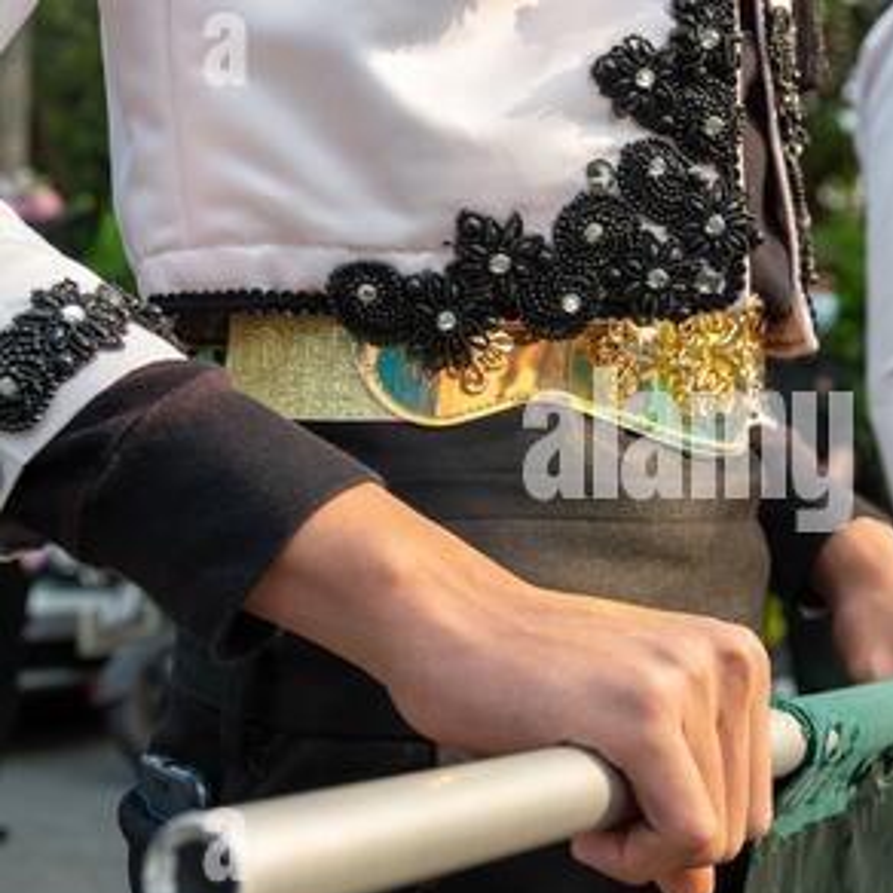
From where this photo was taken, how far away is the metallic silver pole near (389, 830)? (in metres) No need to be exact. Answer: 0.99 m
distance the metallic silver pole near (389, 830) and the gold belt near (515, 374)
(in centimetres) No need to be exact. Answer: 38 cm
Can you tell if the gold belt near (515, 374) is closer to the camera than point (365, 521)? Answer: no
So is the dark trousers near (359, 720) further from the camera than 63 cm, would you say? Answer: yes
